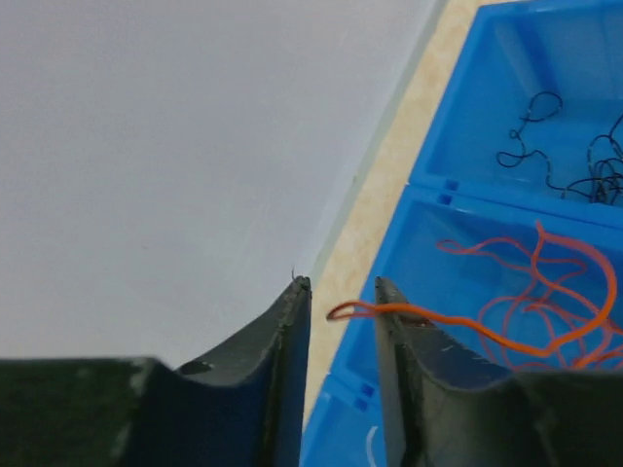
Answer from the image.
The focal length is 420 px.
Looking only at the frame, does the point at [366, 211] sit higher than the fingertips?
Yes.
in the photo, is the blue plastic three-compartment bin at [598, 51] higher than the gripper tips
Yes.
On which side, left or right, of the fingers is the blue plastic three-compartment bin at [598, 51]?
Right.
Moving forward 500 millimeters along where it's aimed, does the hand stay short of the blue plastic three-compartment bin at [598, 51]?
No.
